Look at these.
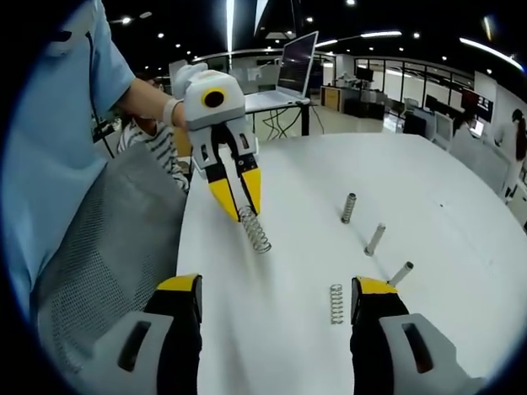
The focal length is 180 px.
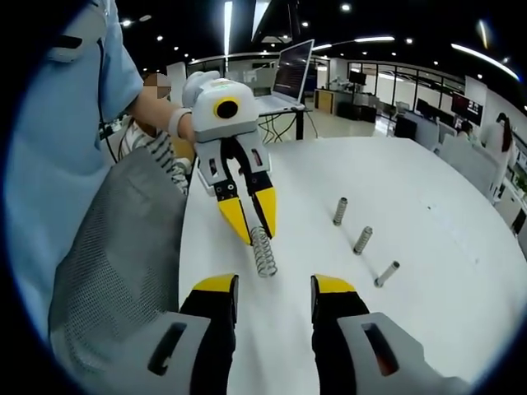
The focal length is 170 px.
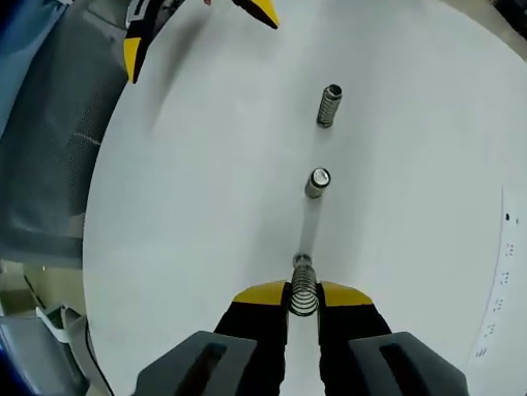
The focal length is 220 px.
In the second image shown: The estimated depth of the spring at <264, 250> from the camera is 0.15 m.
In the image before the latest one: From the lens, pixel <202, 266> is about 0.25 m away.
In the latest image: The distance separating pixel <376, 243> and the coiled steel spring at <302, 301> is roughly 0.12 m.
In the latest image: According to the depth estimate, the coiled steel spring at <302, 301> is 0.11 m from the camera.
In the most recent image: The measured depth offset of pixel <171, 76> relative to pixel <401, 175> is 0.05 m.
